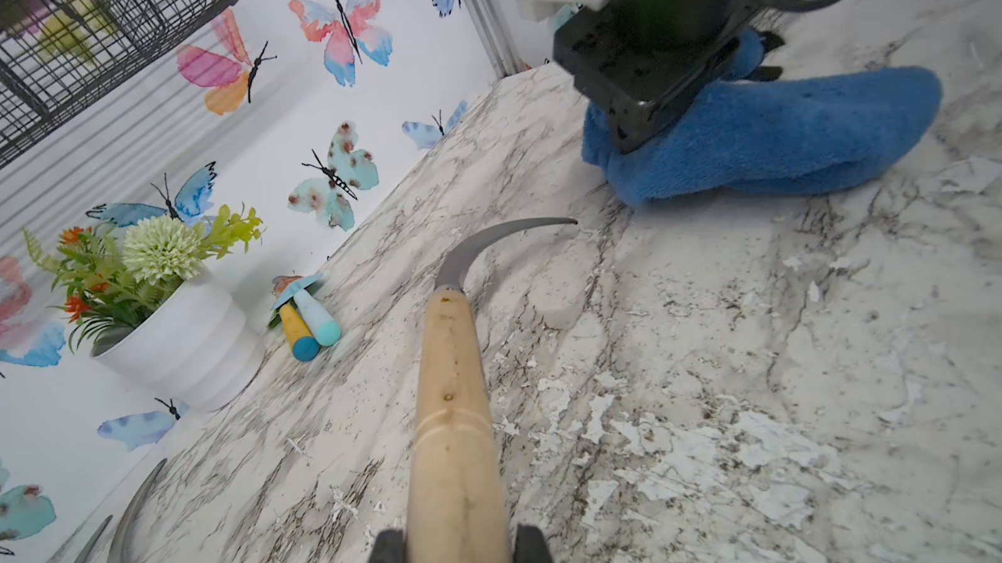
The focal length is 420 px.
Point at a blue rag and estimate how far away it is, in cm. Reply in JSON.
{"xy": [812, 134], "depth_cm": 20.7}
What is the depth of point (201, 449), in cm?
40.2
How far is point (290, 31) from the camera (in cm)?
53.8
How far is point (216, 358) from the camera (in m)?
0.41
